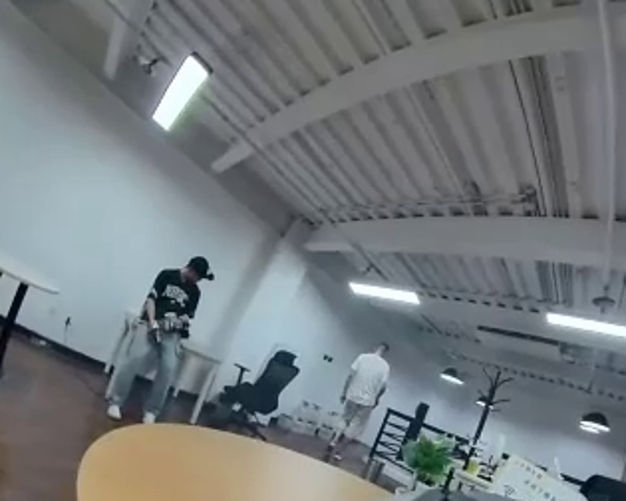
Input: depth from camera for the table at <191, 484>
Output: Roughly 0.59 meters.
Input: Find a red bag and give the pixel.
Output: No red bag visible.
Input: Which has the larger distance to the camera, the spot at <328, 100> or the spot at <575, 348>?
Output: The spot at <575, 348>.
